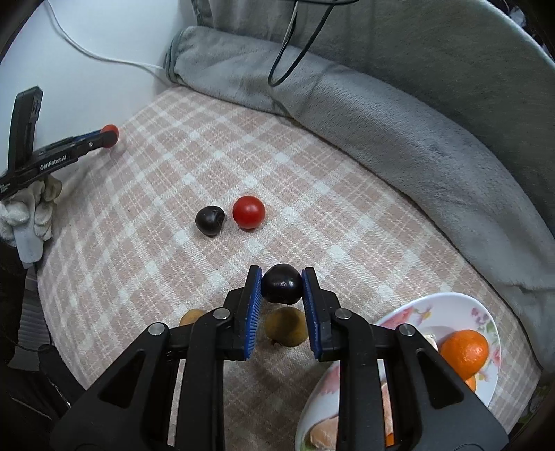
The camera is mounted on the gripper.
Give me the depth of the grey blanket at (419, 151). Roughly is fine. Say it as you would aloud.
Fourteen centimetres.
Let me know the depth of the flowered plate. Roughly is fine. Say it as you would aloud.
Eleven centimetres.
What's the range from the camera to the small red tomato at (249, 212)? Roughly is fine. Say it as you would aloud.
Sixteen centimetres.
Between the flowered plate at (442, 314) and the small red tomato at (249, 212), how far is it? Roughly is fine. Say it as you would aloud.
Sixteen centimetres.
